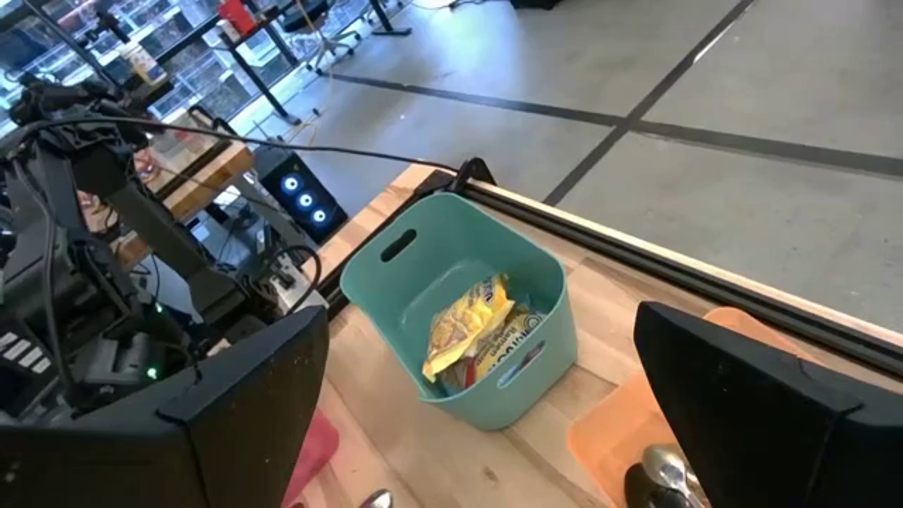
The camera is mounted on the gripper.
[INFO] the metal spoon seen at column 663, row 463 left or right of hand: Right
[INFO] fingertips to the packet seen at column 466, row 323: 38cm
[INFO] the metal spoon seen at column 663, row 463 vertical misalignment, end effector frame: 25cm down
[INFO] the metal spoon seen at column 663, row 463 along-axis offset from the fingertips: 20cm
